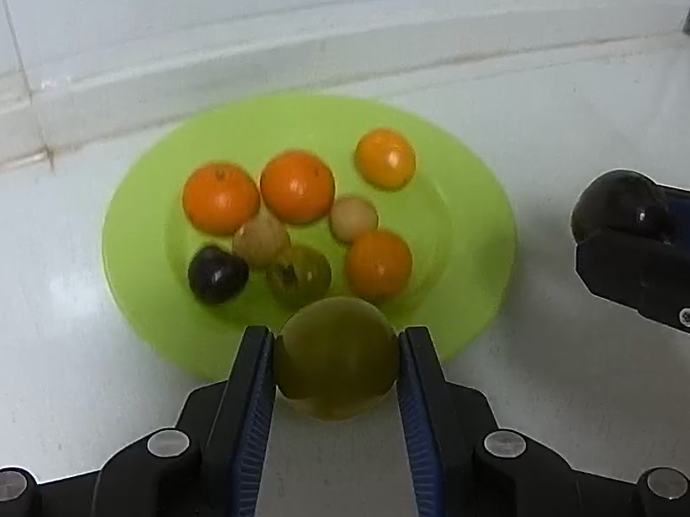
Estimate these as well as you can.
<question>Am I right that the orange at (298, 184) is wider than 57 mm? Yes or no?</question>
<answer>No</answer>
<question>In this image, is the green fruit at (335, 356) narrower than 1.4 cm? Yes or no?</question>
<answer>No</answer>
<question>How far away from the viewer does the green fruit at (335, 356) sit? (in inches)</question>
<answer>Estimated at 4.2 in.</answer>
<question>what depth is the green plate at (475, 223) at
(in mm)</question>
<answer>282 mm or so.</answer>
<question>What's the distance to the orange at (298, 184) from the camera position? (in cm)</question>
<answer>Somewhere near 26.9 cm.</answer>
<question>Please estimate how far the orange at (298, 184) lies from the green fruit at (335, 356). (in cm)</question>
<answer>Straight line: 16.8 cm.</answer>
